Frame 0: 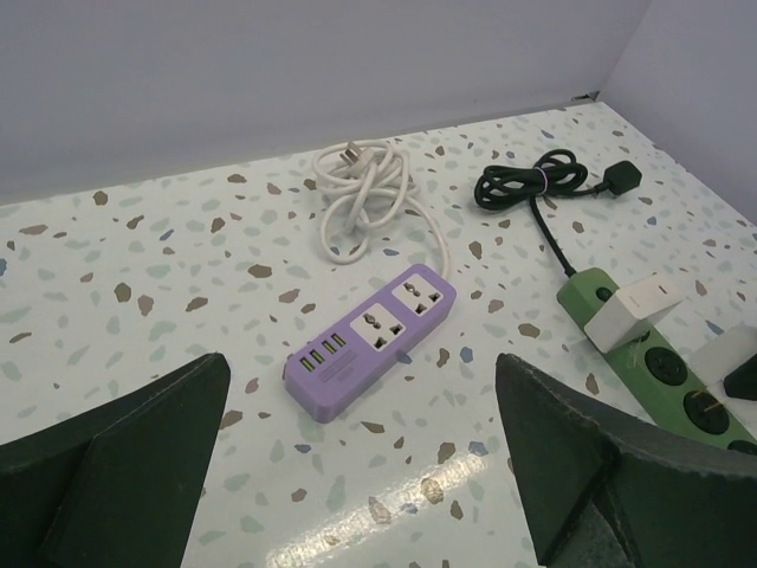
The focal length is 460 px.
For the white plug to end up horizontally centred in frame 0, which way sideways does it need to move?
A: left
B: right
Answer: A: left
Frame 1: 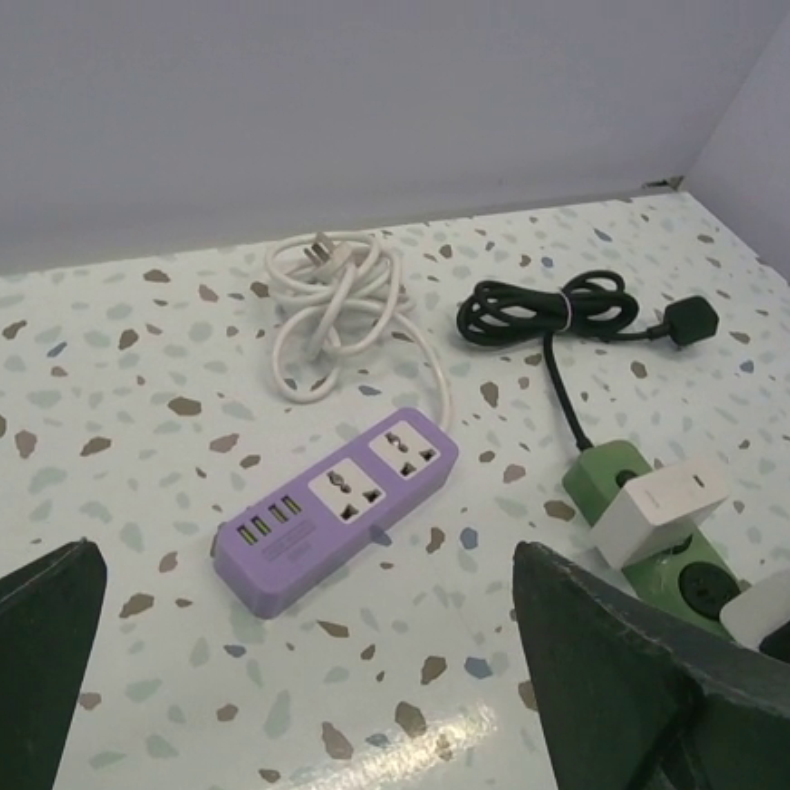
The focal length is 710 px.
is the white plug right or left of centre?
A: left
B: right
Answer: B: right
